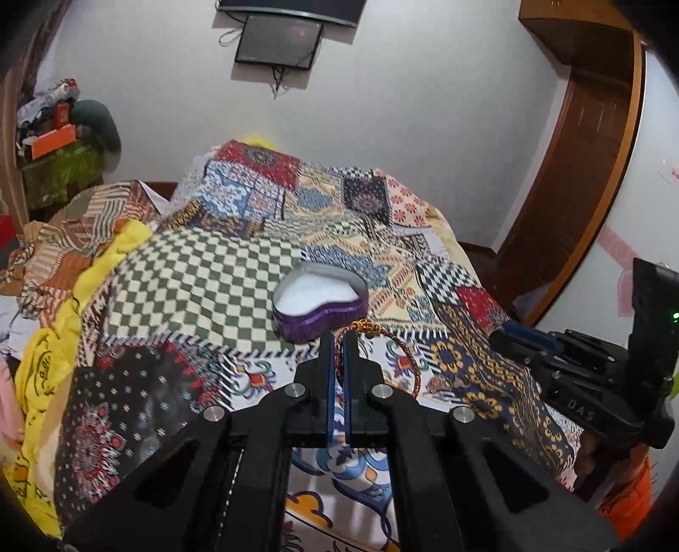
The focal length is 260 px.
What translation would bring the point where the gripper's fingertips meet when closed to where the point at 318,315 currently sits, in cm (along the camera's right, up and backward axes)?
(-2.0, -0.5, -11.6)

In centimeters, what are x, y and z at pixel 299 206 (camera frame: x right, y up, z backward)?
(-10.1, 16.9, -63.3)

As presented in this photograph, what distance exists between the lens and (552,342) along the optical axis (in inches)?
5.88

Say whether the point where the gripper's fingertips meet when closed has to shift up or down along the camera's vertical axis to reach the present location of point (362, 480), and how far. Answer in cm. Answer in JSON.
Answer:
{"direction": "down", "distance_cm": 9.5}

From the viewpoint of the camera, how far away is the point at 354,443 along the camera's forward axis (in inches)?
2.59

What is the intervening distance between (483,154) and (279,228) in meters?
1.725

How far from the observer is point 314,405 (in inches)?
2.97

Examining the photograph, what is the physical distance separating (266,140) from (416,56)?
1.004m

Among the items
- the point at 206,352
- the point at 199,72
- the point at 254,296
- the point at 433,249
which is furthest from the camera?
the point at 199,72

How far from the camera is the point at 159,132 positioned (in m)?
1.045

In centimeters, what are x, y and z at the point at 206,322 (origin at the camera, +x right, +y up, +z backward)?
(-13.3, -4.8, -23.3)

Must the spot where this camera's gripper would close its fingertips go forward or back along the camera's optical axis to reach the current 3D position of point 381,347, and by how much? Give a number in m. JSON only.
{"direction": "forward", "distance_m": 0.112}

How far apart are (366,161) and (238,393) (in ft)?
4.964

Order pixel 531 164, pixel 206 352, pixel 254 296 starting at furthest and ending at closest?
pixel 531 164 → pixel 254 296 → pixel 206 352

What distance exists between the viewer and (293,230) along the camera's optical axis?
475 mm

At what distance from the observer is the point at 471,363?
0.832ft

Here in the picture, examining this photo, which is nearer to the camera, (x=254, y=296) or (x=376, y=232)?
(x=254, y=296)

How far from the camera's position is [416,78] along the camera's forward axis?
3.762 ft

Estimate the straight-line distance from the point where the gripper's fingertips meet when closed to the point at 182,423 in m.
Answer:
0.144

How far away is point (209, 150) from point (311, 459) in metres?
0.767

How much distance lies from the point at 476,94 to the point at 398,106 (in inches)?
23.17

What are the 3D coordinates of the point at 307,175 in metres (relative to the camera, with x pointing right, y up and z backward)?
(-0.097, 0.296, -0.741)

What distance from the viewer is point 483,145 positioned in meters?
1.475

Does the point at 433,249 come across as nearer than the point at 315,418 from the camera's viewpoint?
No

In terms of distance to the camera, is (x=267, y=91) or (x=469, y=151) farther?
(x=469, y=151)

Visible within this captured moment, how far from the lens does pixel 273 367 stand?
8.79 inches

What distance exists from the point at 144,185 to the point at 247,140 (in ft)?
2.314
